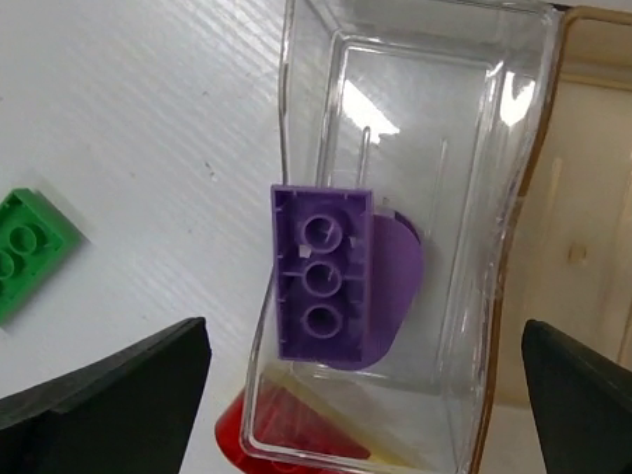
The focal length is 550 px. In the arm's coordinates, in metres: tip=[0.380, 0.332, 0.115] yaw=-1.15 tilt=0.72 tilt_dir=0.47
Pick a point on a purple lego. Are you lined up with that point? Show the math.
Purple lego: at (324, 274)
Where the gripper would land if it went straight down: (374, 300)
Offset right in the picture ~ -0.017 m
Offset up in the picture ~ 0.009 m
Picture right, in the arm's axes = (cos(yaw), sin(yaw)) = (cos(-1.15), sin(-1.15)) = (0.408, -0.913)
Picture up, in the arm's axes = (-sin(yaw), cos(yaw)) = (0.913, 0.408)
Move = offset right * picture right + offset up * picture up = -0.017 * (0.408, -0.913) + 0.009 * (0.913, 0.408) = (0.001, 0.019) m
Target = tip + move = (0.380, 0.332) + (0.001, 0.019) = (0.381, 0.351) m
Distance to move = sqrt(0.001**2 + 0.019**2) = 0.019 m
Lined up (within 0.02 m)? 0.019 < 0.02, so yes
